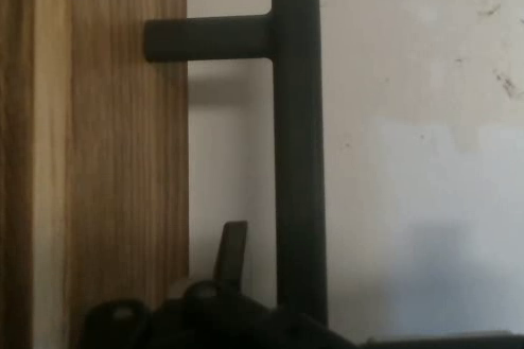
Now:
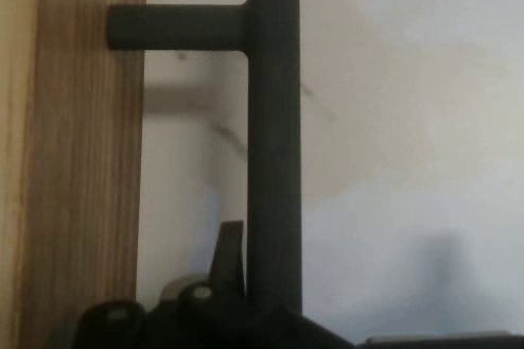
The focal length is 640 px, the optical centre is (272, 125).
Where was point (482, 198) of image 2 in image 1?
out of view
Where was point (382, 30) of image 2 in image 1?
out of view
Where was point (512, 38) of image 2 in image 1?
out of view
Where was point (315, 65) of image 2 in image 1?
out of view
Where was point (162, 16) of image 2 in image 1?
moved
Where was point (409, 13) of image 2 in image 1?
out of view
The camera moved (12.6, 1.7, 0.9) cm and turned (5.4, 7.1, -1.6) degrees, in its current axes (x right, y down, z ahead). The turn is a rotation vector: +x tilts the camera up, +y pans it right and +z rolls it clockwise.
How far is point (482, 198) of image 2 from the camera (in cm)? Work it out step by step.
Match in image 1: out of view, so can't triangulate
Depth ≈ 24.5 cm
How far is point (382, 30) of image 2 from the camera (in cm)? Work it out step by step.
Match in image 1: out of view, so can't triangulate
Depth ≈ 25.7 cm
